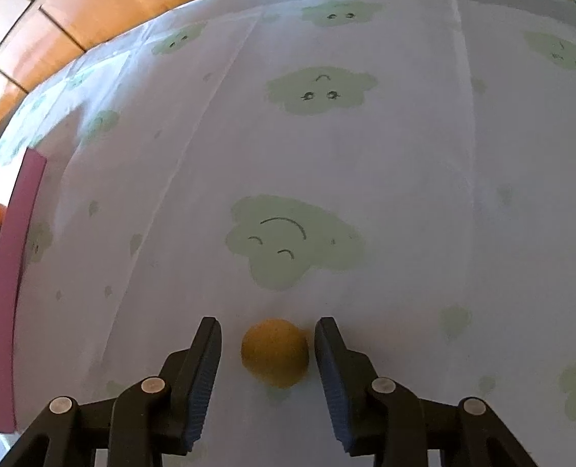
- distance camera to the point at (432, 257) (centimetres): 12.2
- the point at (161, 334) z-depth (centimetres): 14.6
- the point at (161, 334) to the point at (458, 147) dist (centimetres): 17.6
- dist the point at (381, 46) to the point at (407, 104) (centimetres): 5.8
